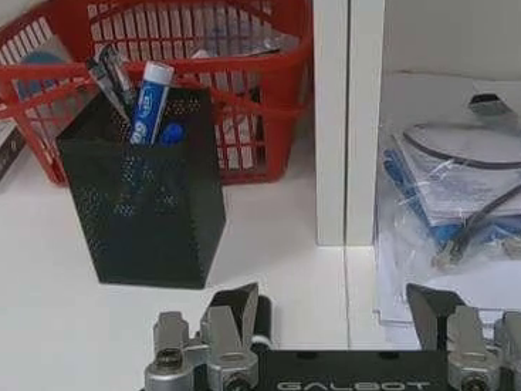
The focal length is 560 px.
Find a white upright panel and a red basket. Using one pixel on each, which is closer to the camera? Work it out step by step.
White upright panel: pixel (357, 29), depth ≈ 30.1 cm
Red basket: pixel (229, 64), depth ≈ 37.3 cm
Compare the depths: 30.1 < 37.3
Closer to the camera: white upright panel
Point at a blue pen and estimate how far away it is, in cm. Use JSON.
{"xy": [151, 100], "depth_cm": 33.5}
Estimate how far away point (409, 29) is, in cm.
54.8
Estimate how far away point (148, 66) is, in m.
0.332
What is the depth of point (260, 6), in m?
0.520
